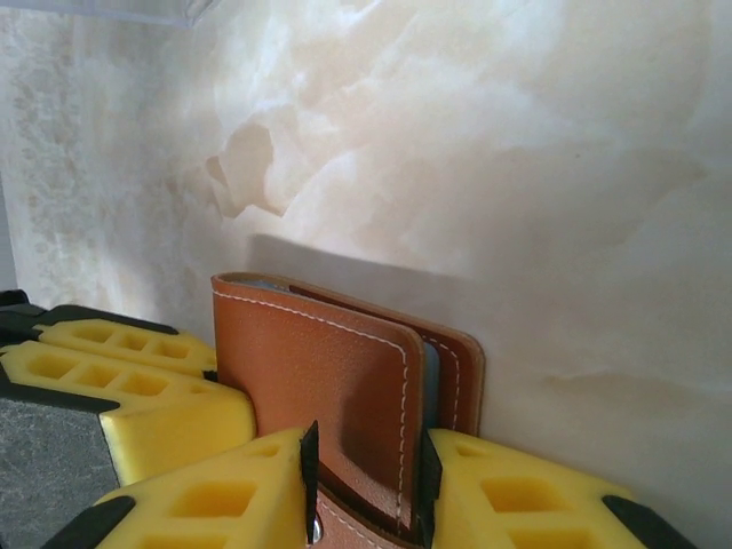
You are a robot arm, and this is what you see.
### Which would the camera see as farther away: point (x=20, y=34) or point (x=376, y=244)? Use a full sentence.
From the camera's viewpoint, the farther of point (x=20, y=34) and point (x=376, y=244) is point (x=20, y=34).

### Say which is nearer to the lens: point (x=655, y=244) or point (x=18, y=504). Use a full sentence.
In this photo, of point (x=655, y=244) and point (x=18, y=504), the one closer to the camera is point (x=655, y=244).

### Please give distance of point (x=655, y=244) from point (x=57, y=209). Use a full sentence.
The direct distance between point (x=655, y=244) and point (x=57, y=209) works out to 14.6 inches.

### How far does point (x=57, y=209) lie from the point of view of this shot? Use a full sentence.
The scene depth at point (x=57, y=209) is 12.6 inches.

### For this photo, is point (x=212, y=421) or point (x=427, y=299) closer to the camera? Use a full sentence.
When point (x=212, y=421) and point (x=427, y=299) are compared by distance to the camera, the closer is point (x=427, y=299).

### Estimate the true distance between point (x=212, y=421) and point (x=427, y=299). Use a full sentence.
Between point (x=212, y=421) and point (x=427, y=299), the distance is 2.7 inches.

